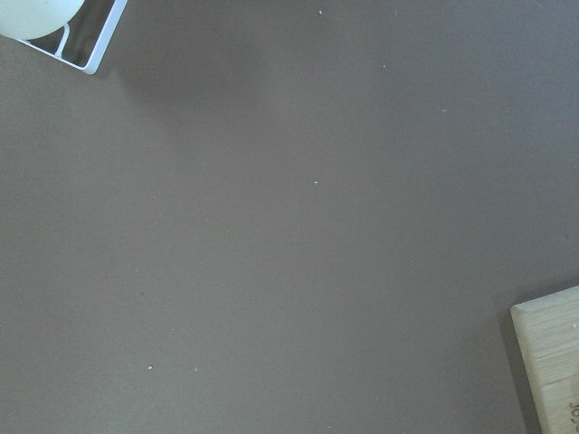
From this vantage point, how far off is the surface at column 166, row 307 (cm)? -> 34.7
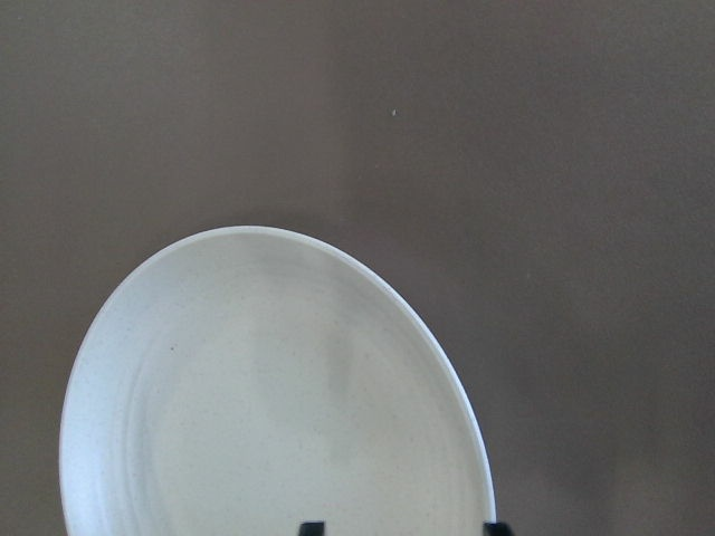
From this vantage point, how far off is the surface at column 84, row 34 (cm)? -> 28.7
